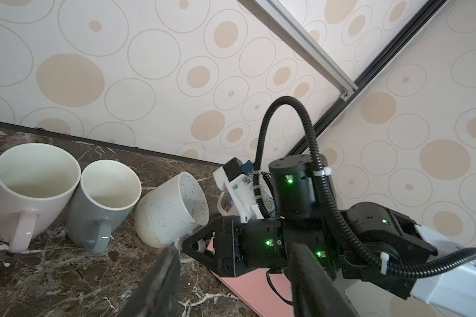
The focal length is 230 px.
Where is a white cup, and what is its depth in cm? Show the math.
Location: (171, 211)
Edges: (156, 188), (183, 236)
Apparent span = √((183 − 156)² + (236 − 188)²) = 55 px
Physical span ≈ 8.0 cm
Distance from the camera = focal length × physical span / apparent span = 230 × 8.0 / 55 = 33.5 cm
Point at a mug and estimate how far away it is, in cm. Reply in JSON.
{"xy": [35, 178], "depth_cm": 30.1}
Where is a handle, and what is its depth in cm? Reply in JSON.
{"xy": [21, 238], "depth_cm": 23.3}
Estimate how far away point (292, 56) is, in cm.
63.0
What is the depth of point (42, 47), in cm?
38.3
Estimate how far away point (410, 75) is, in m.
0.733
